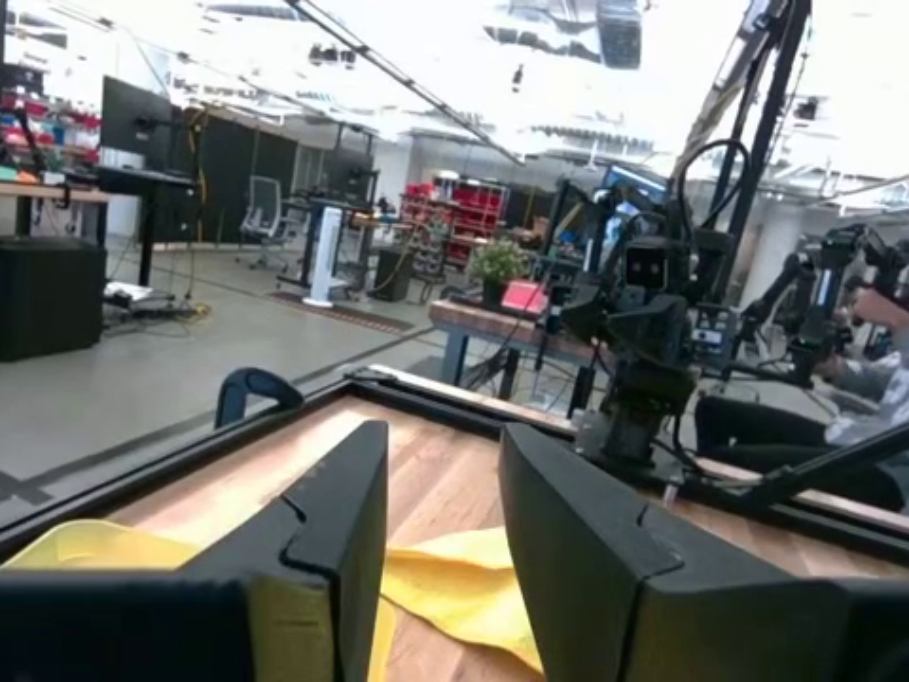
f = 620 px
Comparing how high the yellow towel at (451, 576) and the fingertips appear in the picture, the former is lower.
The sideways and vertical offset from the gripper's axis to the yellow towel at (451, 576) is 2.4 cm to the right and 22.5 cm down.
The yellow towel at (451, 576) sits 32.3 cm from the gripper's fingertips.
